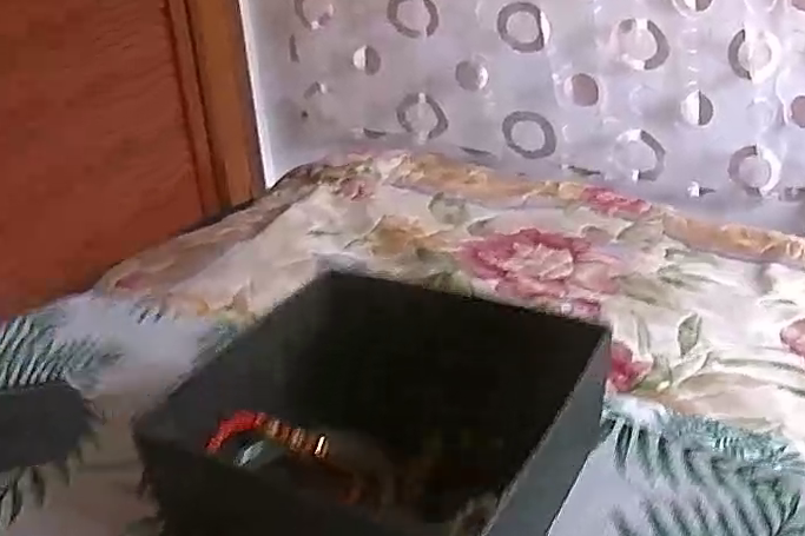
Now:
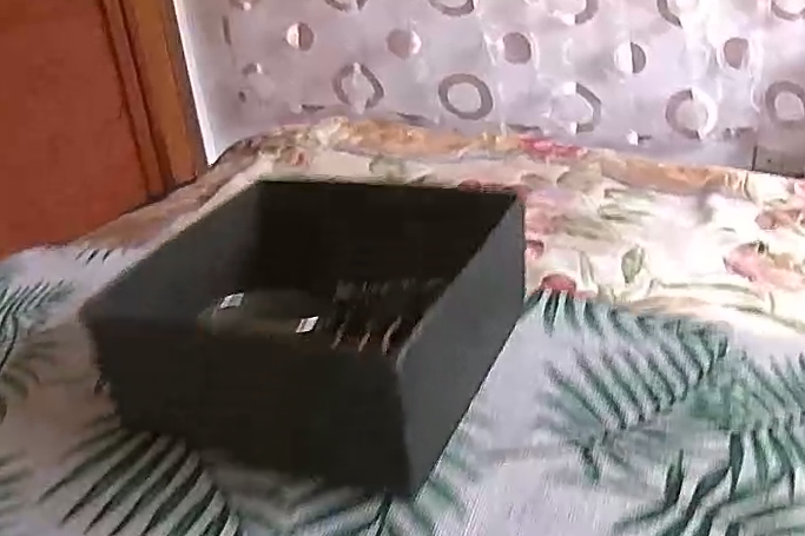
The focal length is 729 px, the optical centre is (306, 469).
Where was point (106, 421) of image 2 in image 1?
[150, 524]
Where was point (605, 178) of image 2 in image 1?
[666, 237]
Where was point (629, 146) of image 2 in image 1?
[690, 199]
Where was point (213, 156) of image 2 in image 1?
[272, 178]
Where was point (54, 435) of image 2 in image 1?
[95, 534]
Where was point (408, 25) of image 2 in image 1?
[477, 57]
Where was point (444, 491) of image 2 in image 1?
out of view
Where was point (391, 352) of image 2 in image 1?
out of view
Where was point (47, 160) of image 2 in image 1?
[103, 174]
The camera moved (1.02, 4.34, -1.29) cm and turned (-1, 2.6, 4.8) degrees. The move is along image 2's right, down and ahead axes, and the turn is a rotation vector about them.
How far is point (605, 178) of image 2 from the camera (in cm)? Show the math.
Match in image 1: (666, 237)
Lens distortion: too large to triangulate
Depth by eye ≈ 112.9 cm
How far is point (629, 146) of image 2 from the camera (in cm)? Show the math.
Match in image 1: (690, 199)
Lens distortion: too large to triangulate
Depth by eye ≈ 176.0 cm
